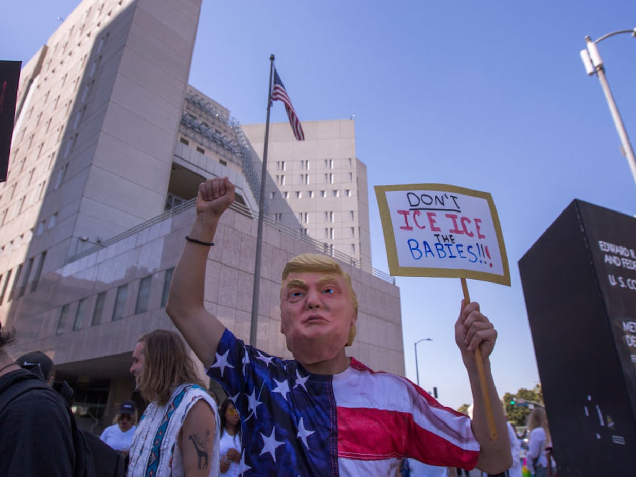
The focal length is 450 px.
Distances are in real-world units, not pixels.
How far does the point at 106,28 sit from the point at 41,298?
21624 millimetres

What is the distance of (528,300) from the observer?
655 cm

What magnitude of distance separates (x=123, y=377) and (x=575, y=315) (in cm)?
2237

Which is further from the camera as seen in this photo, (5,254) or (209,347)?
(5,254)

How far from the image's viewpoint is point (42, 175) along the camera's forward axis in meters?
31.3

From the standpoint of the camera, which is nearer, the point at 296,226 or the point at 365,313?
the point at 365,313

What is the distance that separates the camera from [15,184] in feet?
114

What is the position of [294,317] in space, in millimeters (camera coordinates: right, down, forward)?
(-114, 385, 2193)

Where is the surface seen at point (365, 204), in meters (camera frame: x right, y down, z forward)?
(6.32, -4.54, 58.96)

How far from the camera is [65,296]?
899 inches

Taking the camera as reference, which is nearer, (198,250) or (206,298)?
(198,250)

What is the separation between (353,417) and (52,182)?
3220cm

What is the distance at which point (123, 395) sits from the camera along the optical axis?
72.3ft

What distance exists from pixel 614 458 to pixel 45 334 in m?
25.2

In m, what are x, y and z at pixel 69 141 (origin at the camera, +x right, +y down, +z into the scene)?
(-16.15, -6.31, 30.08)

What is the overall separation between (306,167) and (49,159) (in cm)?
3082

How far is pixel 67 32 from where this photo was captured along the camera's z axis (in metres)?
43.9

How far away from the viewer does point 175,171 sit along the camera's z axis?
32769mm

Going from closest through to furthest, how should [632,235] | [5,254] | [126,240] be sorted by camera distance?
[632,235], [126,240], [5,254]

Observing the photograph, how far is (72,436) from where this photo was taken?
1.69m

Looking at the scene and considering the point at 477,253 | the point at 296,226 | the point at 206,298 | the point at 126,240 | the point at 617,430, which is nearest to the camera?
the point at 477,253

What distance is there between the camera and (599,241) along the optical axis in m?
5.31

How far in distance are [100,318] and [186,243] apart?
20255mm
